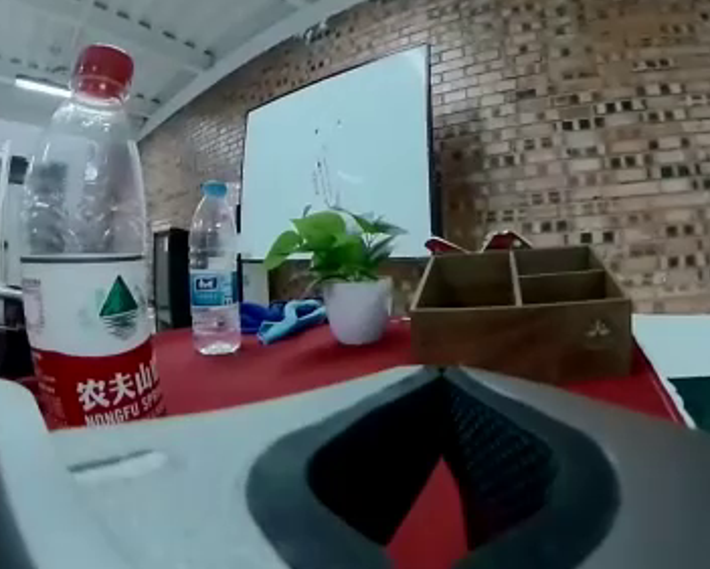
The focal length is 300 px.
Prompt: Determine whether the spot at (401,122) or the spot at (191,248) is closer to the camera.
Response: The spot at (191,248)

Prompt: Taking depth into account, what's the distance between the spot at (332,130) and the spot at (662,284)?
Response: 1.613 m

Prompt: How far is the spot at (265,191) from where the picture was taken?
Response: 1.663 m

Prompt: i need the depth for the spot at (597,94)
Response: 0.857 m

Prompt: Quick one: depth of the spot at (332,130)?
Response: 1.347 m

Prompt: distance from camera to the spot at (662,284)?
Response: 0.834 m

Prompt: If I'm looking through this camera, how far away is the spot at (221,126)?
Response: 2.535 m

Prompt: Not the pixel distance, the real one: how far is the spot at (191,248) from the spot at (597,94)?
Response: 1.503 m

